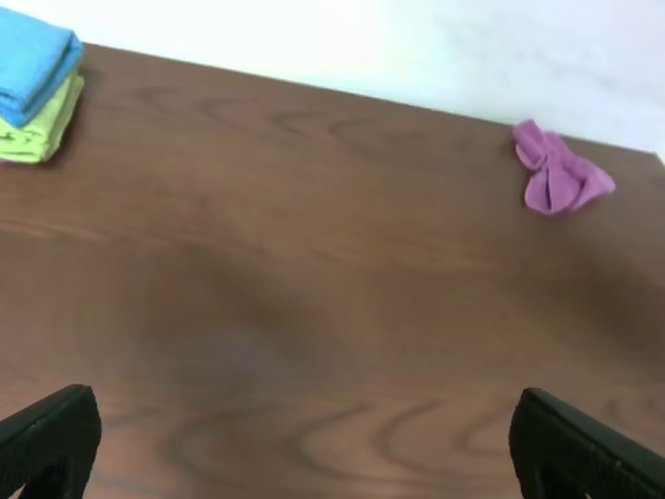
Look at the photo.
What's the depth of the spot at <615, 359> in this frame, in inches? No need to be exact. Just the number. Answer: 25
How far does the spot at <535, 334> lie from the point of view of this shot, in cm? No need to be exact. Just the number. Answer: 62
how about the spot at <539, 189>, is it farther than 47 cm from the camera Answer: Yes.
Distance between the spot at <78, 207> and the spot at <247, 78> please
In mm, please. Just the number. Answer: 359
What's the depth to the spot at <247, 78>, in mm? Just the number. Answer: 724
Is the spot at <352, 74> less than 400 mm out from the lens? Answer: No.
